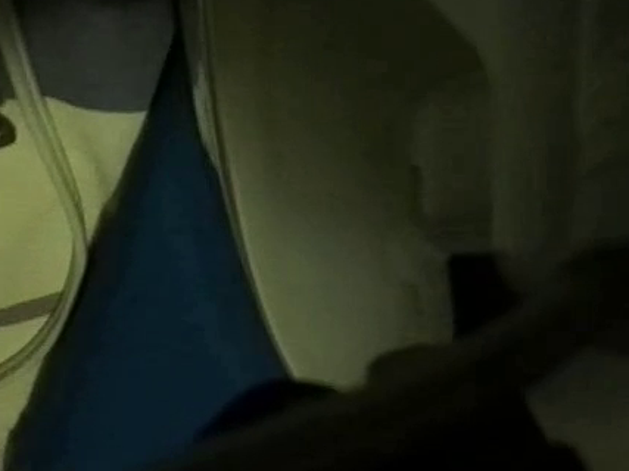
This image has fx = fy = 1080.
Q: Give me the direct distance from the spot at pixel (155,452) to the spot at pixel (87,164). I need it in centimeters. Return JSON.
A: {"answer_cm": 10.9}
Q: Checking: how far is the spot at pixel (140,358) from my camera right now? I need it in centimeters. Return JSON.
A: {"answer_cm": 32.6}
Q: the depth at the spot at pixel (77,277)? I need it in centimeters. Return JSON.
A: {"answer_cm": 31.0}
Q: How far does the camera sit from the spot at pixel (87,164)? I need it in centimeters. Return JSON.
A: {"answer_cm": 28.9}
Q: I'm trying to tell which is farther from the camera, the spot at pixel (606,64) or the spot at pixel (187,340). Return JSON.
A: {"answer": "spot at pixel (187,340)"}
